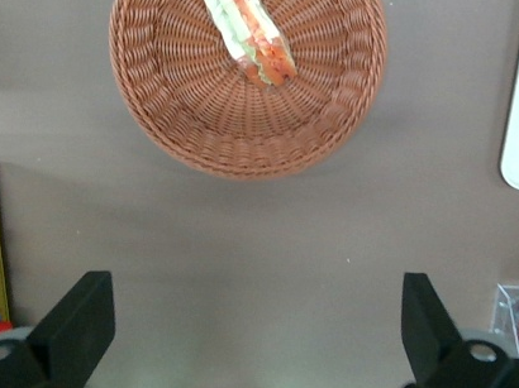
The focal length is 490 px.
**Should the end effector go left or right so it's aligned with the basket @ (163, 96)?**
To bring the tool in line with the basket @ (163, 96), nudge it left.

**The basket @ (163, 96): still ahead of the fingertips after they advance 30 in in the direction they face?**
No

